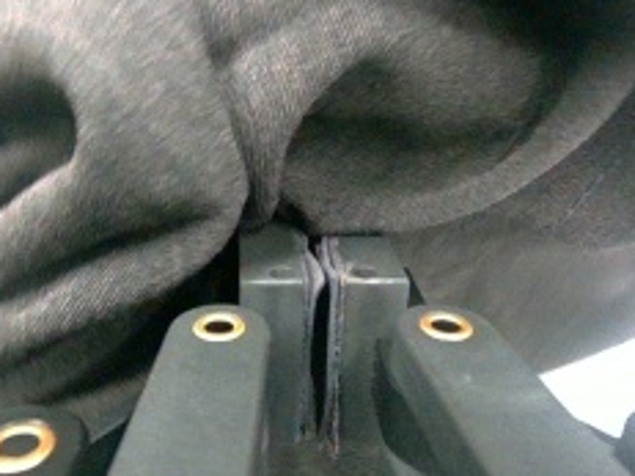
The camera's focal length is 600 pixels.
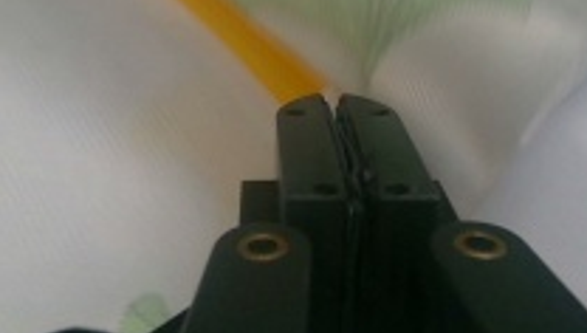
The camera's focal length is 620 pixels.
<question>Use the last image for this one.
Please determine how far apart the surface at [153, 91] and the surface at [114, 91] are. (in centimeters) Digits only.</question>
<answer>0.9</answer>
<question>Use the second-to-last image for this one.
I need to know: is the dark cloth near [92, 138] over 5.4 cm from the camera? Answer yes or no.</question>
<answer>Yes</answer>
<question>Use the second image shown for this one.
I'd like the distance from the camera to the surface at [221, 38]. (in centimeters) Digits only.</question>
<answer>14.2</answer>
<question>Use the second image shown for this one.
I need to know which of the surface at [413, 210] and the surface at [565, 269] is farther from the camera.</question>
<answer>surface at [565, 269]</answer>
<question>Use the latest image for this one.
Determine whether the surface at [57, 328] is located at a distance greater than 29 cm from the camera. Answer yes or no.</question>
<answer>No</answer>
